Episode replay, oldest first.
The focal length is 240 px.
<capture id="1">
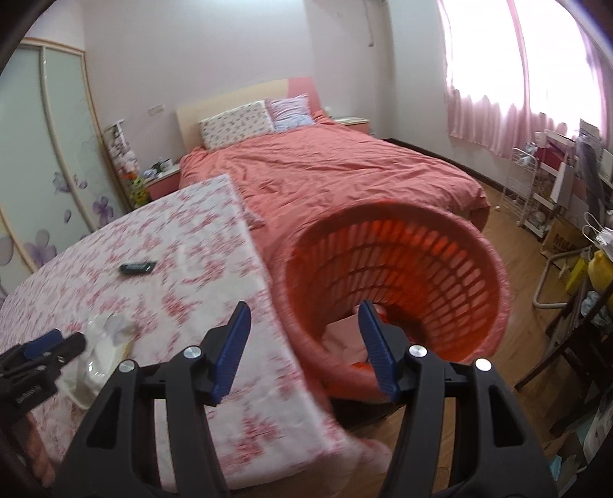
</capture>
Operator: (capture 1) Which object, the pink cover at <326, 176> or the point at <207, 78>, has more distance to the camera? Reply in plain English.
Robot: The more distant is the point at <207, 78>.
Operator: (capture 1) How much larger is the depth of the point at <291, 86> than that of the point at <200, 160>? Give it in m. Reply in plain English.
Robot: 0.29 meters.
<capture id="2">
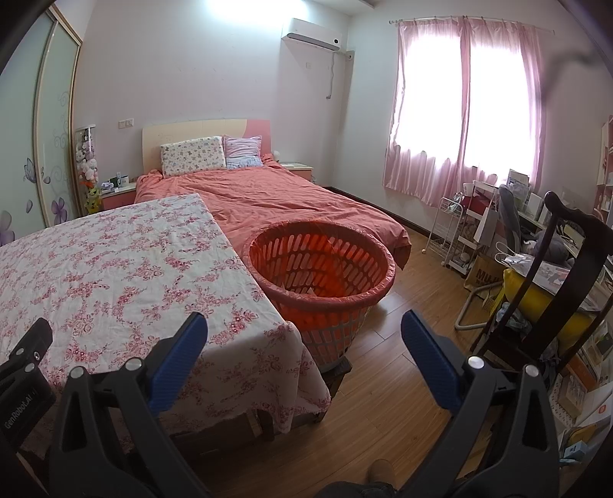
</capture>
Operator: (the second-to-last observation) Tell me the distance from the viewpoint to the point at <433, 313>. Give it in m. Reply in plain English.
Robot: The depth is 0.37 meters.
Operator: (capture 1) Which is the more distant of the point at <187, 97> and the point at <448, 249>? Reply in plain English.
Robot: The point at <187, 97> is further.
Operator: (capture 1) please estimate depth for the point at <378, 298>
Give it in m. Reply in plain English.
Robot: Somewhere near 0.46 meters.
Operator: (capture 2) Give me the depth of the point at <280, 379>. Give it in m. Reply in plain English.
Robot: The camera is 0.27 meters from the point at <280, 379>.
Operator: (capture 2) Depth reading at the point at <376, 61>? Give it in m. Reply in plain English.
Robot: The camera is 2.30 meters from the point at <376, 61>.
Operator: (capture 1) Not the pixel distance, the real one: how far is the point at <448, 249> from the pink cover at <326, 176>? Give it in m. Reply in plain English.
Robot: Estimated: 0.85 meters.
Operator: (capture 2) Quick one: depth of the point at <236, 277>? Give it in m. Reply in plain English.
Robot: 0.32 meters from the camera.
